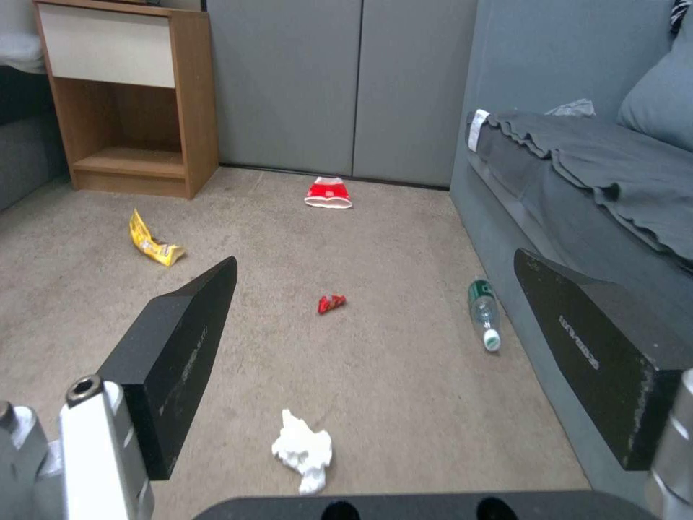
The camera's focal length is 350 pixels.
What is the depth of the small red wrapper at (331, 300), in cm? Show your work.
Real size ≈ 6.2 cm
Edges: (317, 307), (343, 295)
Size in the image = sqrt((343 - 317)^2 + (307 - 295)^2) = 29 px
Depth = focal length * real size / size in the image = 350 * 6.2 / 29 = 74.8 cm
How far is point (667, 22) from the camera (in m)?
0.98
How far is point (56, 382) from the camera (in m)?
0.58
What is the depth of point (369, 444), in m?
0.53
